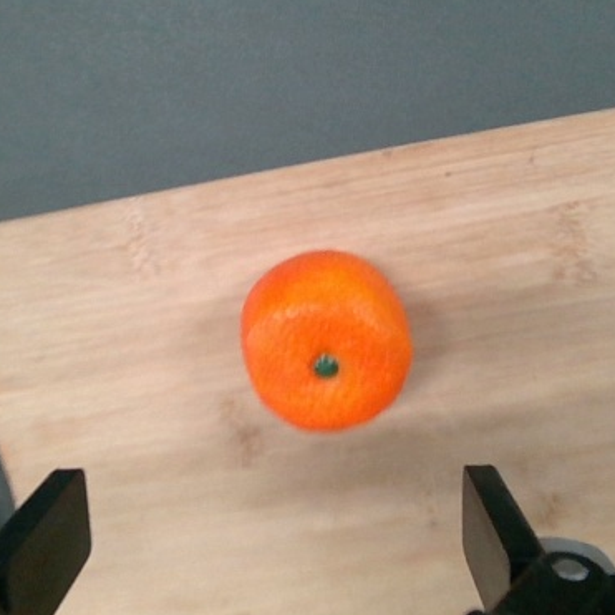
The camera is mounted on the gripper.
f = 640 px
Question: ok so the cutting board located at (539, 246) and the orange located at (325, 340), which one is further away from the camera in this shot
Answer: cutting board

Question: Judging by the image, how wide do you think the orange located at (325, 340) is in centimeters? Digits only.
Answer: 6.1

Question: How long would a straight line from the cutting board located at (539, 246) to the orange located at (325, 340) be in centimeters? Digits only.
Answer: 10.9

